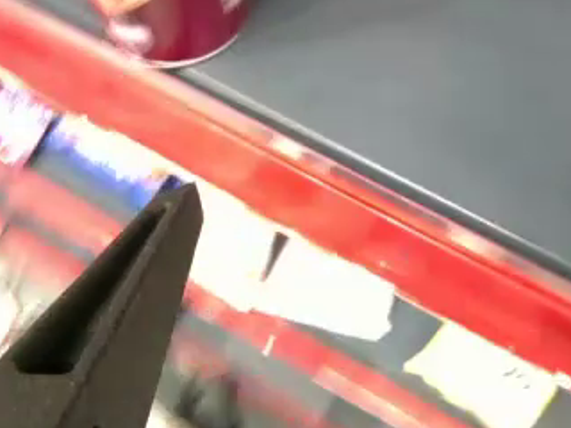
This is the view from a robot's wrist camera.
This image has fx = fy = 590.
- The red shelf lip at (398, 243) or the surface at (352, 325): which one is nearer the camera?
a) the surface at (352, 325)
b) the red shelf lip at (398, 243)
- b
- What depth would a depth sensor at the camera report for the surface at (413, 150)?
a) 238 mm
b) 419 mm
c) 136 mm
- a
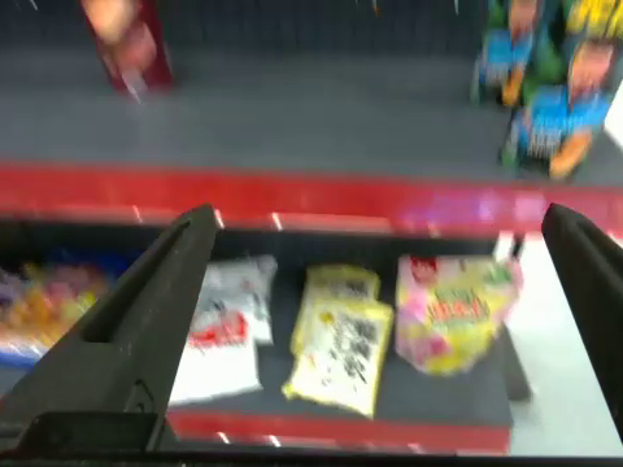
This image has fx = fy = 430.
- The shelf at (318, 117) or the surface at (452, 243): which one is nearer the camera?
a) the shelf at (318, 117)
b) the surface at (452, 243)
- a
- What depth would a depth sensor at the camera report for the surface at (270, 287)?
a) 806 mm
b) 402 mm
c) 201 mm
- a
